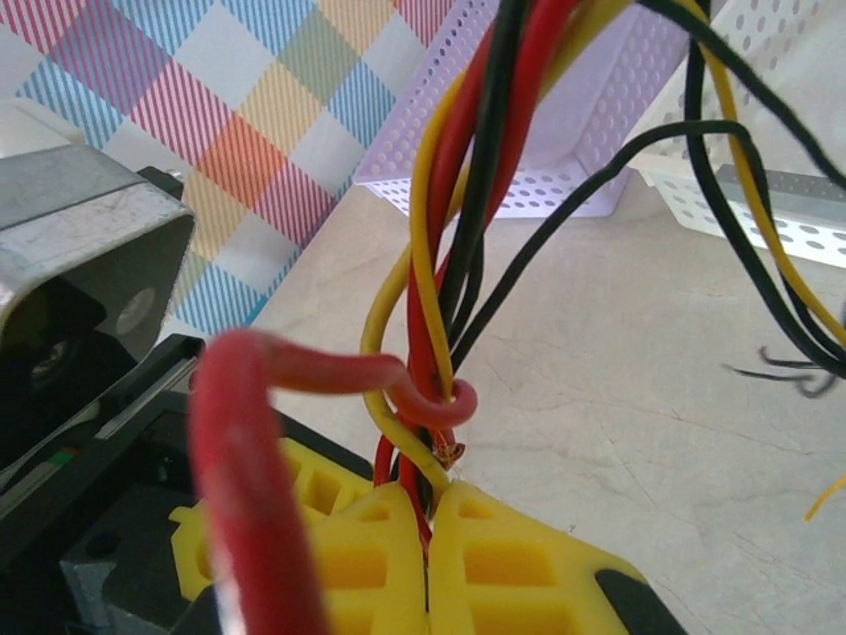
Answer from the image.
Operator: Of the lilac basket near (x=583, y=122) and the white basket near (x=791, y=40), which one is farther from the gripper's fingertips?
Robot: white basket
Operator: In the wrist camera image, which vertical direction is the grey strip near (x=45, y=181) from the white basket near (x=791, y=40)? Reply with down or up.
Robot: down
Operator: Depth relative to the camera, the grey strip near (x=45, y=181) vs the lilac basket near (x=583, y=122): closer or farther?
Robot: closer
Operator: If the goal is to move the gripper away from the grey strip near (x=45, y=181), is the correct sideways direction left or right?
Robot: right
